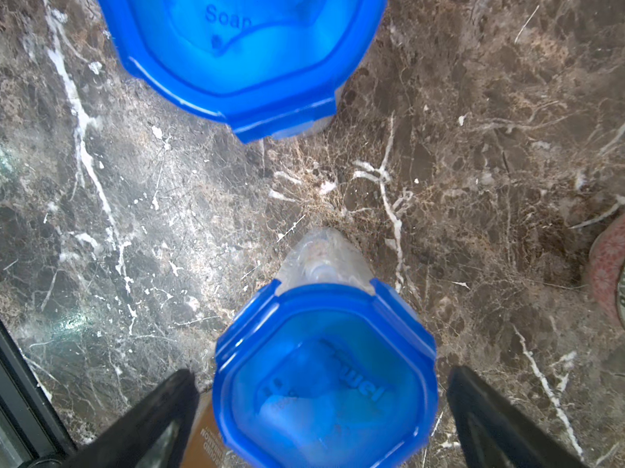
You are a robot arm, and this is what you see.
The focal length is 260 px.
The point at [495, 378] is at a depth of 10.3 inches.
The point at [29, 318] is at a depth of 10.5 inches.
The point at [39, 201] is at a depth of 9.4 inches.
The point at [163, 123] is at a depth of 8.7 inches.
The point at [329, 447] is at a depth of 4.1 inches.
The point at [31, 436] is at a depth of 11.6 inches.
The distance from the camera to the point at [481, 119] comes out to 8.3 inches.
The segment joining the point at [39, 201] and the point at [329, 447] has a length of 11.9 inches.
